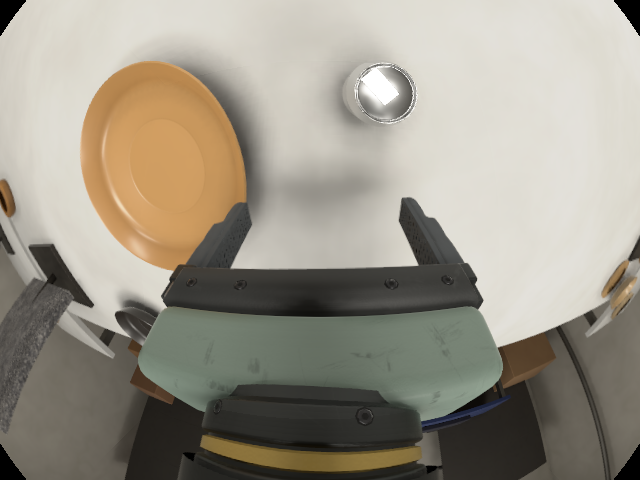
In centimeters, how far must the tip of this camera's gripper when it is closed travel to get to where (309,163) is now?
9.2

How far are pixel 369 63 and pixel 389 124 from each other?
47 mm

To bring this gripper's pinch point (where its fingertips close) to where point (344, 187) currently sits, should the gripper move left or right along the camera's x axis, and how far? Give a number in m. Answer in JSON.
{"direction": "right", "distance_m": 0.024}

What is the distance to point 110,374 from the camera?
170.0cm

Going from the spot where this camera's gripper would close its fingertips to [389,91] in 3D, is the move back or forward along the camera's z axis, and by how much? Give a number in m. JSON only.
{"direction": "back", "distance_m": 0.039}

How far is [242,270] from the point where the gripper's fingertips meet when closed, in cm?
9.4

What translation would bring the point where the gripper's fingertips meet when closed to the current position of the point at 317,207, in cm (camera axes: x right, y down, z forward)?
(-0.6, -1.6, 10.0)

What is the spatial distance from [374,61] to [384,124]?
0.154 feet

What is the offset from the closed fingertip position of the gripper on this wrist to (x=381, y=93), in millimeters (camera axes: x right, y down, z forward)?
(38, -75, -38)

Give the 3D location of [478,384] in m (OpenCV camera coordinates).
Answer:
(0.041, 0.037, 0.040)

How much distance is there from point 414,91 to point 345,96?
0.051 metres

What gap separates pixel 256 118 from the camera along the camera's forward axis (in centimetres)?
20.4

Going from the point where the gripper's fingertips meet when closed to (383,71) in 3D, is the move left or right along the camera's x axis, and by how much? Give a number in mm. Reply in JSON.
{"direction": "right", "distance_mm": 38}

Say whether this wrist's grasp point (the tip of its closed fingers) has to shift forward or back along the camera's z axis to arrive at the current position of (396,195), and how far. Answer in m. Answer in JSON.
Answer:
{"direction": "forward", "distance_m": 0.086}

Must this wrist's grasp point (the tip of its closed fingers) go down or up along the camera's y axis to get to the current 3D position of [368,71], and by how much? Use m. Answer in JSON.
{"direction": "up", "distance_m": 0.088}

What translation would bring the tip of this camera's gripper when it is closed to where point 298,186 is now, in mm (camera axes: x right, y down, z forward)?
(-27, -38, 85)

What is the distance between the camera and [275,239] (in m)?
0.291

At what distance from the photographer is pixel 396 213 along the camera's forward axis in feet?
0.859

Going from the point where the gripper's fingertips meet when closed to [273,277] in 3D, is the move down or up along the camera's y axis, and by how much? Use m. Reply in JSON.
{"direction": "down", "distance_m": 0.034}

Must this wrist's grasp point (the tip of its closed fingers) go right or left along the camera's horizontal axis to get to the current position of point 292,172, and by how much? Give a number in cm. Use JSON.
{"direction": "left", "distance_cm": 3.2}
